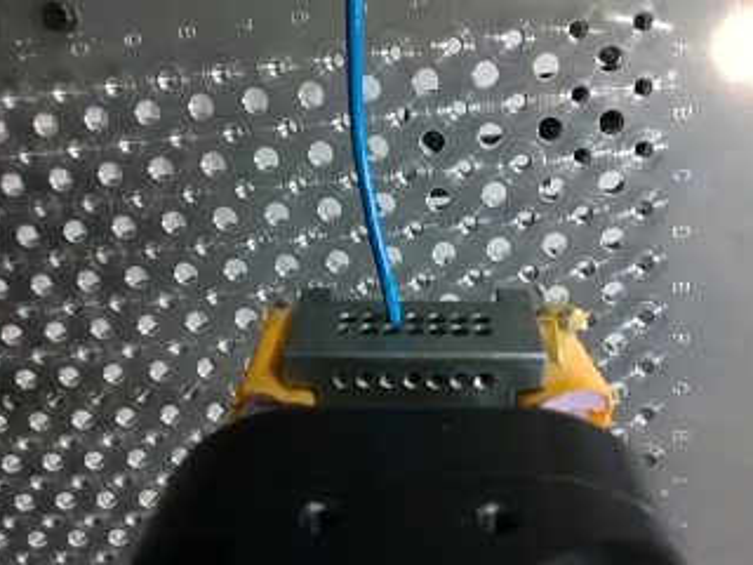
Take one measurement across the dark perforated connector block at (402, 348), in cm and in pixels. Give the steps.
Real size ≈ 4.1 cm
Edges: (285, 347), (542, 350)
Apparent size = √((542 − 285)² + (350 − 347)²) = 257 px
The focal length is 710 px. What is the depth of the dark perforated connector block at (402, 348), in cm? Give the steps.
Depth = focal length × real size / apparent size = 710 × 4.1 / 257 = 11.3 cm
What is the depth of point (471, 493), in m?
0.076
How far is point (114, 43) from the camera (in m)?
0.248
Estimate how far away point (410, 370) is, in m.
0.112
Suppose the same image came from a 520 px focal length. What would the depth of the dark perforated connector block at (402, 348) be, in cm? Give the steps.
Depth = focal length × real size / apparent size = 520 × 4.1 / 257 = 8.3 cm
